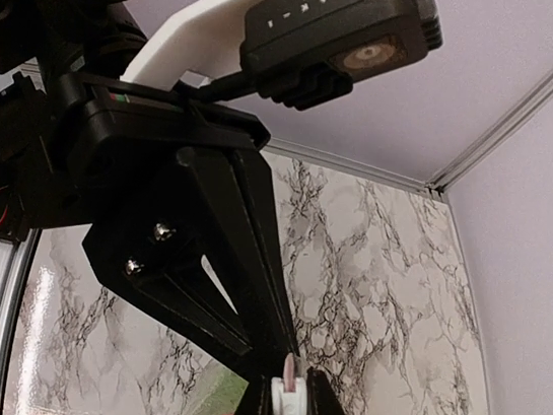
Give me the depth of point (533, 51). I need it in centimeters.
46.2 centimeters
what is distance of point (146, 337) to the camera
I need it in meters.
0.352 meters
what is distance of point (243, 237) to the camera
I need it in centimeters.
10.2 centimeters
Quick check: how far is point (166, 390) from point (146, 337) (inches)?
2.5 inches
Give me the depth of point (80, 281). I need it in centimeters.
35.2 centimeters
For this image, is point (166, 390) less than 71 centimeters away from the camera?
yep
